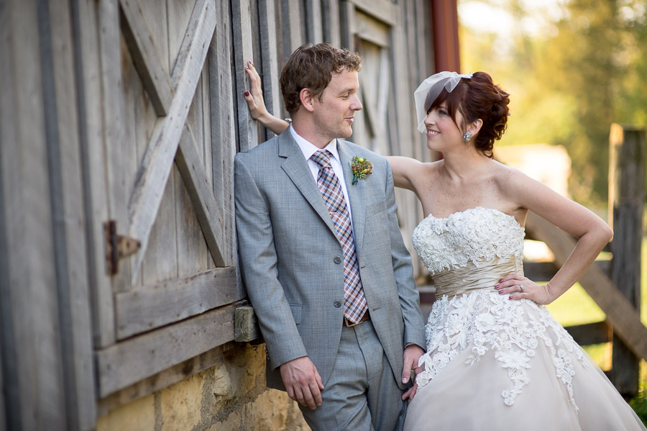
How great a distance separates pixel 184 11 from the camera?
2379 millimetres

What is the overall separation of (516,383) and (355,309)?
0.75 m

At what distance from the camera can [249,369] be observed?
2.90 meters

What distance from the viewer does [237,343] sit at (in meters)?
2.74

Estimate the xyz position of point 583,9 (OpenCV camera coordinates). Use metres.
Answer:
(9.95, -7.87, 22.59)

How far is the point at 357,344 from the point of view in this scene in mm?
2613

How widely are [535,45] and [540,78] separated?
2.68 meters

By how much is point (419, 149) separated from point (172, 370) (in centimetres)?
370

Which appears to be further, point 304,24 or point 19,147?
point 304,24

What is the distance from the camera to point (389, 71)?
194 inches

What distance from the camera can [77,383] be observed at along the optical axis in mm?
1695

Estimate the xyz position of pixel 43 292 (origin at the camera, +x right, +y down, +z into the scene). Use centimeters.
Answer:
(-78, 21, 164)

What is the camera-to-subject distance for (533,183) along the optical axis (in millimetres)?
2912

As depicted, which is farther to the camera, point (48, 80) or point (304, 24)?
point (304, 24)

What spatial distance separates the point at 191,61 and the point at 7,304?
3.84 feet

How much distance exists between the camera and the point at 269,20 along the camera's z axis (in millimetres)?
3037

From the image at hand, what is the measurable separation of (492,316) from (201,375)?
53.3 inches

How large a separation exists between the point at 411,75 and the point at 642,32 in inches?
802

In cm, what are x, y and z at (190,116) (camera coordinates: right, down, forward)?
(-54, -40, 241)

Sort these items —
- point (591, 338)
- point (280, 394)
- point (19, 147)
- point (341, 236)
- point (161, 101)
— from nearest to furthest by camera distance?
point (19, 147) < point (161, 101) < point (341, 236) < point (280, 394) < point (591, 338)

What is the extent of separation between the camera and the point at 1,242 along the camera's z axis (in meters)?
1.59

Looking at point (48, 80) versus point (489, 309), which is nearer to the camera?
point (48, 80)

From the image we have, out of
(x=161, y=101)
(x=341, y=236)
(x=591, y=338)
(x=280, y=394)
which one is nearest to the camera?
(x=161, y=101)
